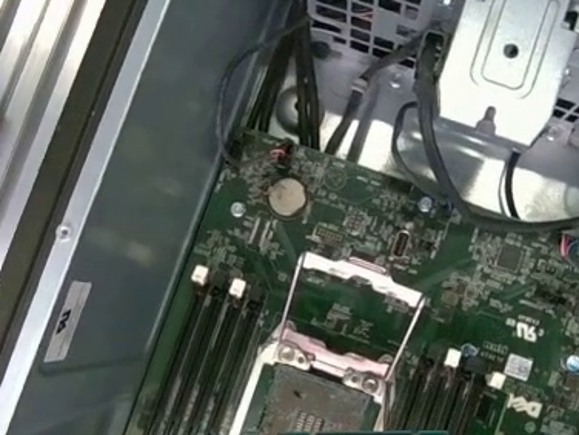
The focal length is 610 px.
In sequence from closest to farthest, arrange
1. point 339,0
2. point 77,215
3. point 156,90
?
point 77,215 → point 156,90 → point 339,0

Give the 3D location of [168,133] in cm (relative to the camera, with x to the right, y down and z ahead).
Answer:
(-4.6, -3.2, 24.5)

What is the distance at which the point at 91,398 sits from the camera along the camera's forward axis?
0.268 m

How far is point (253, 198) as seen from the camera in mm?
336

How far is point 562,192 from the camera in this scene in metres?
0.335

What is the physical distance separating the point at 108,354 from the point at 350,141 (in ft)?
0.573

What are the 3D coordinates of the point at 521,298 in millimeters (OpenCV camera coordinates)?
(123, 43, 314)

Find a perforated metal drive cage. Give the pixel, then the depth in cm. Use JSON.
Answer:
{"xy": [535, 39], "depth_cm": 25.3}

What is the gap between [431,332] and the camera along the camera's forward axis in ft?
1.035

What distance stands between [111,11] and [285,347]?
0.182 metres

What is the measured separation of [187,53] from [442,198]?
0.155m

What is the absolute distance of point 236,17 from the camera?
290 mm

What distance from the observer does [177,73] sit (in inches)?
9.12

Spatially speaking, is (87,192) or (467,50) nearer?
(87,192)

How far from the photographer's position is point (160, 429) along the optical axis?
1.045 feet

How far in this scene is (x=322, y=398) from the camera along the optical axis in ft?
1.020

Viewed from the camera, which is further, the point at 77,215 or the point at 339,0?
the point at 339,0

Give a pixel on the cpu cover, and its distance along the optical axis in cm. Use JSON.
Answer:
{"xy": [336, 354], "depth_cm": 30.8}

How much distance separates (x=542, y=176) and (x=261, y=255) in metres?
0.163
